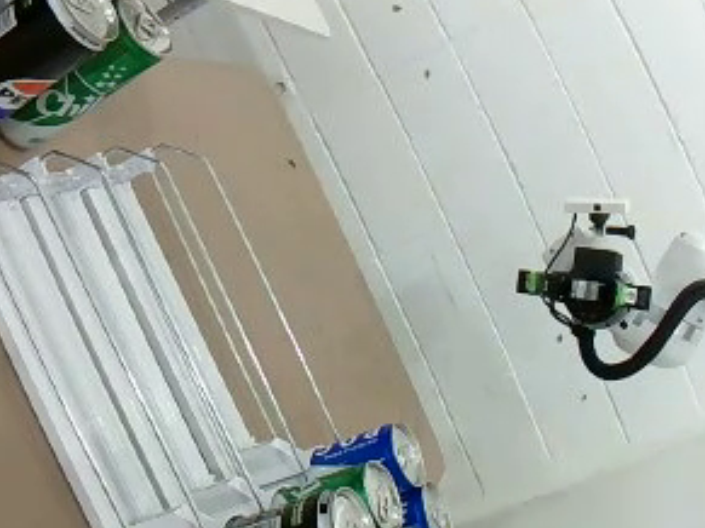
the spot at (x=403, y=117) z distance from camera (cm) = 210.3
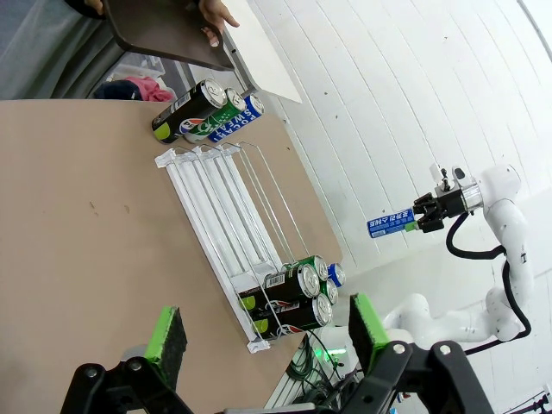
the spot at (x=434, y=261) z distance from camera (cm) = 190.9
